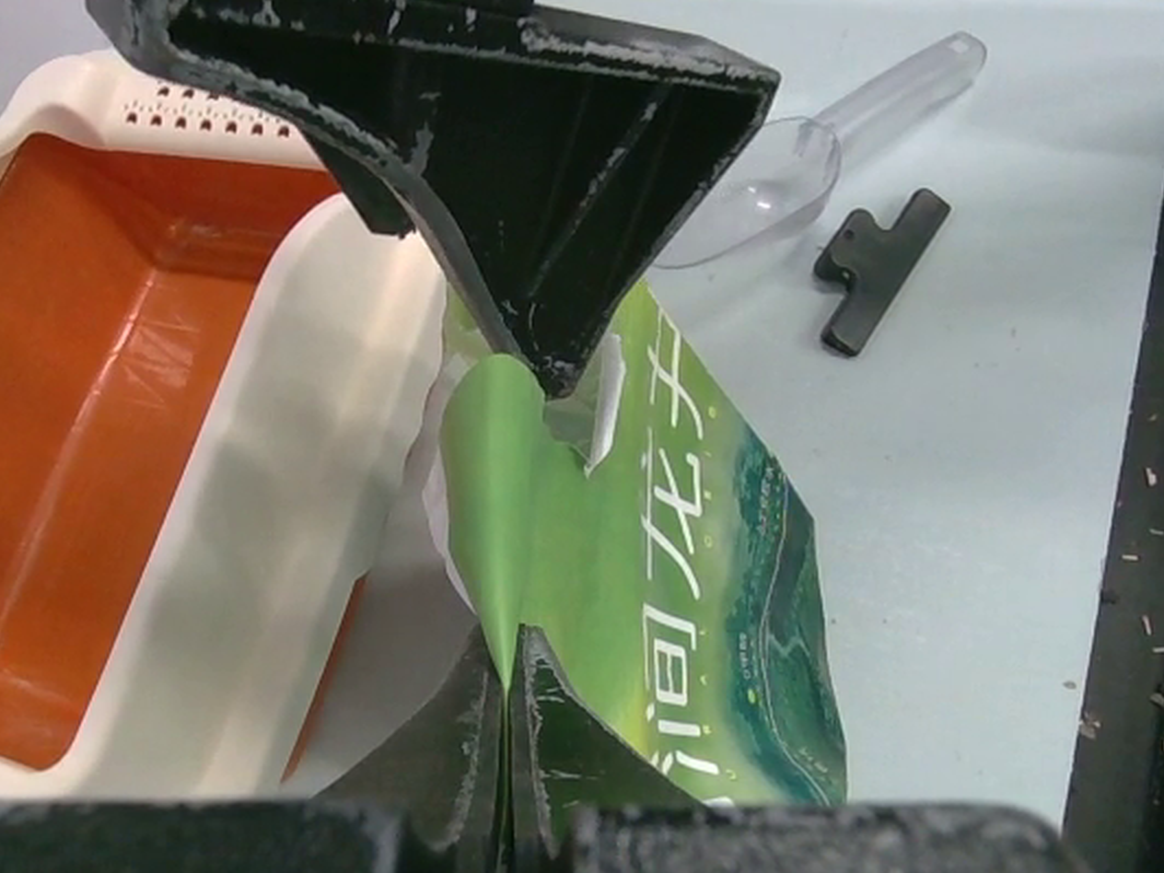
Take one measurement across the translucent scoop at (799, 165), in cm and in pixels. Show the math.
True size: about 20.7 cm
Edges: (681, 269), (943, 40)
Apparent size = sqrt((943 - 681)^2 + (269 - 40)^2) = 348 px
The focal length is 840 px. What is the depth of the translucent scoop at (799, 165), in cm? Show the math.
Distance from the camera = focal length * true size / apparent size = 840 * 20.7 / 348 = 50.0 cm
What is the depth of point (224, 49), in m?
0.10
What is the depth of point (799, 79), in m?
0.50
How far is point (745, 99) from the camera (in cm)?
14.3
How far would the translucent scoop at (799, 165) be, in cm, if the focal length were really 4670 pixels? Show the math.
Distance from the camera = focal length * true size / apparent size = 4670 * 20.7 / 348 = 277.8 cm
